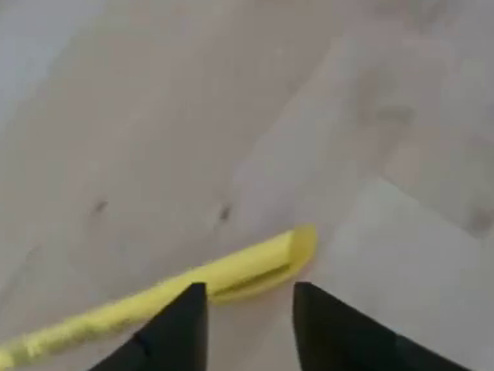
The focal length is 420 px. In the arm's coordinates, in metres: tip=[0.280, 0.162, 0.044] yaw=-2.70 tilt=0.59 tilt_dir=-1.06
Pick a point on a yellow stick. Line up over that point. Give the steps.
Yellow stick: pixel (242, 274)
Going straight down, the gripper lands at: (248, 314)
Gap right in the image ≈ -0.002 m
Gap up in the image ≈ 0.014 m
Image right, in the arm's axes = (cos(yaw), sin(yaw)) = (cos(-2.70), sin(-2.70)) = (-0.904, -0.427)
Image up, in the arm's axes = (-sin(yaw), cos(yaw)) = (0.427, -0.904)
Move = gap right * image right + gap up * image up = -0.002 * (-0.904, -0.427) + 0.014 * (0.427, -0.904) = (0.008, -0.012) m
New position = tip + move = (0.280, 0.162) + (0.008, -0.012) = (0.288, 0.150) m
Length of the move = sqrt(0.008^2 + (-0.012)^2) = 0.014 m
Lined up already (within 0.02 m)? 0.014 < 0.02, so yes
